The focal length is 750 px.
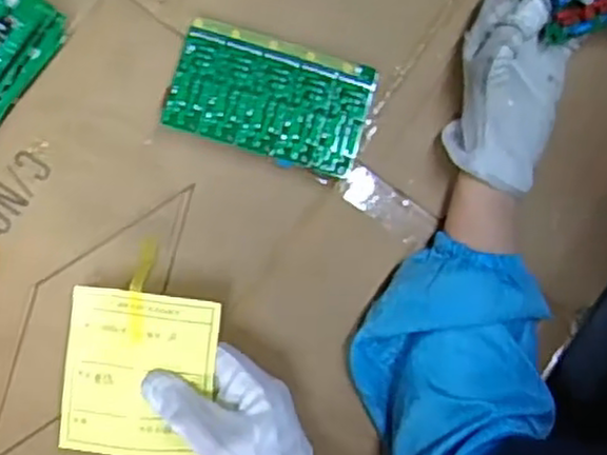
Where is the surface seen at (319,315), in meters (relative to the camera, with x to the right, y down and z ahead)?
(0.011, 0.061, 0.526)

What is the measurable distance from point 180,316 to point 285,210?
0.105 meters

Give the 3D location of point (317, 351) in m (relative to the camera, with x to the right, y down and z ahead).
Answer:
(0.010, 0.086, 0.527)

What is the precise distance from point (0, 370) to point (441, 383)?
293mm

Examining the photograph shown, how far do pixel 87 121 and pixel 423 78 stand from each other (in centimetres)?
23.6

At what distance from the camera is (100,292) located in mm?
484

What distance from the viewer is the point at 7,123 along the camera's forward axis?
51.8 cm

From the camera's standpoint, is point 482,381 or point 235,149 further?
point 235,149

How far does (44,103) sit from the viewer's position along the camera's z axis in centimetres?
51.7

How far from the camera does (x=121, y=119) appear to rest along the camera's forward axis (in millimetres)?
520

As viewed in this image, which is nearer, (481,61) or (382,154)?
(481,61)

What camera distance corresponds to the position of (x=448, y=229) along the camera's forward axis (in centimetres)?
50.0

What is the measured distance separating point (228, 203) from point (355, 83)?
0.120 metres

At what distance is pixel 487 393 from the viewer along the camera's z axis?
1.518ft

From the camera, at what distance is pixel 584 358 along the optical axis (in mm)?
632

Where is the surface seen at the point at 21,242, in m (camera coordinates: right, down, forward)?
(-0.192, 0.010, 0.515)

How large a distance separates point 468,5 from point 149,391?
0.339m

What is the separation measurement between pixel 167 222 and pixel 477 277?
8.34 inches

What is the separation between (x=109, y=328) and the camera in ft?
1.583

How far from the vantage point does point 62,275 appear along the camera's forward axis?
516mm
